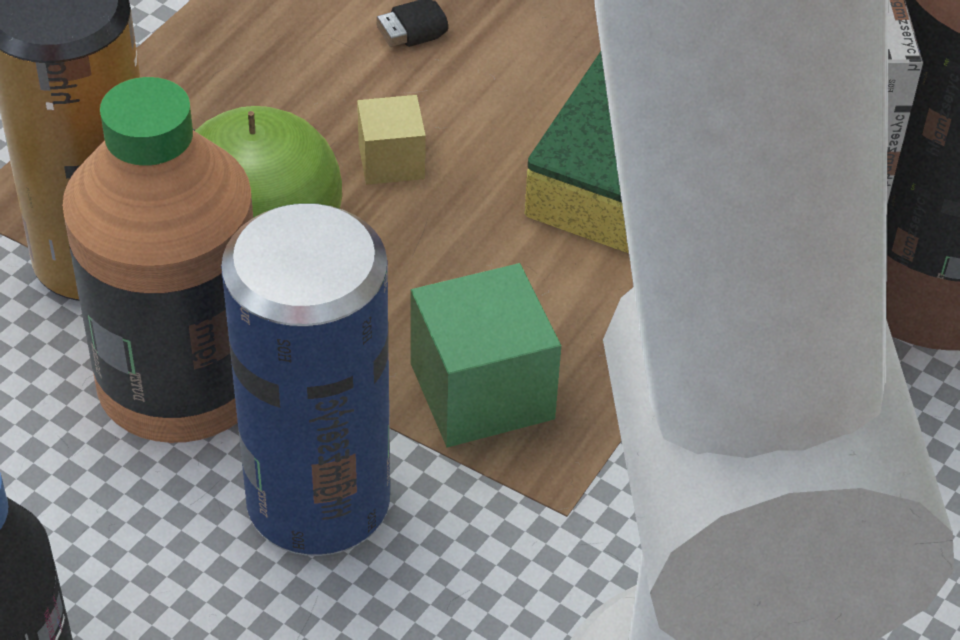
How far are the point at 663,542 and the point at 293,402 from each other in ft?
0.598

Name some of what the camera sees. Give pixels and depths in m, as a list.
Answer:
- block (484, 354): 0.724 m
- plug (413, 23): 0.896 m

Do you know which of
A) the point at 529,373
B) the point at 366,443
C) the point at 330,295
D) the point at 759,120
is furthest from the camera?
the point at 529,373

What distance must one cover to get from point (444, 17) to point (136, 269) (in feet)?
0.899

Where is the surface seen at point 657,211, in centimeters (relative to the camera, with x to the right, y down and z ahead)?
(4.0, -2.4, 44.2)

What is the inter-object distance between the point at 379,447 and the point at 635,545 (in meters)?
0.106

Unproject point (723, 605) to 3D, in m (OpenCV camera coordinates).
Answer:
(0.064, 0.075, 0.519)

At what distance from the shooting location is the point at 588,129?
821 mm

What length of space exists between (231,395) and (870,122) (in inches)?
14.55

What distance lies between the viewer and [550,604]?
707mm

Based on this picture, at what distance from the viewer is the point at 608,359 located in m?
0.561

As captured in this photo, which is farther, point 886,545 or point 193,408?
point 193,408

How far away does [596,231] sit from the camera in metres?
0.818

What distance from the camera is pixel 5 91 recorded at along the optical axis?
717mm

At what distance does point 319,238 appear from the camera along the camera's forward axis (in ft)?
2.093

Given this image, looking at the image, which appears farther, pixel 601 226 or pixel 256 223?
pixel 601 226

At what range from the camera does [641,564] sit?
58.8 centimetres

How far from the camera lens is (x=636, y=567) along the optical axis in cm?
71.8
